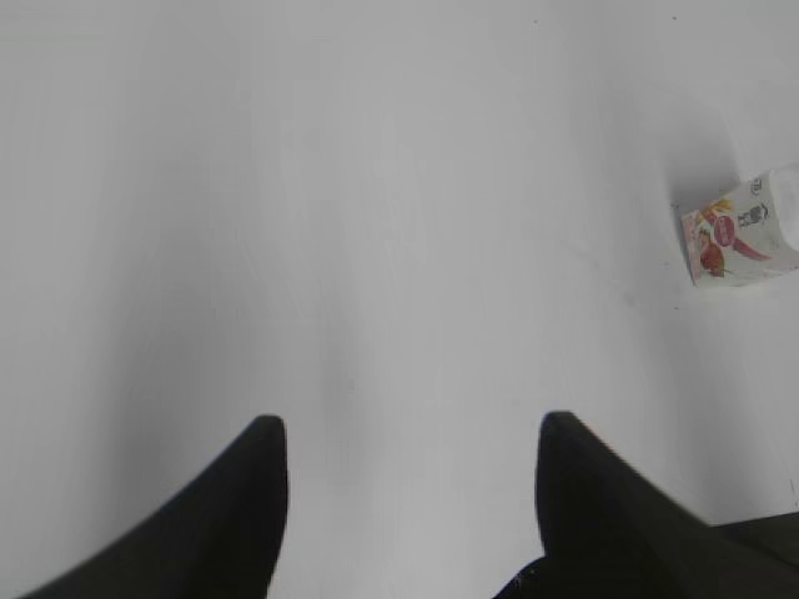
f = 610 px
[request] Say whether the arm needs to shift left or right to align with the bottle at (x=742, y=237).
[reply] right
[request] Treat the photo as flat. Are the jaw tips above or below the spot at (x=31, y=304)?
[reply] below
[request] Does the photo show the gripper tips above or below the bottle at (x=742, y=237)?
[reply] below
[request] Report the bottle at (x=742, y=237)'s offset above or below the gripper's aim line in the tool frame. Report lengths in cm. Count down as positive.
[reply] 3.4
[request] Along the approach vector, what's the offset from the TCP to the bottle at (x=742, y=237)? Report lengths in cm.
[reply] 25.8
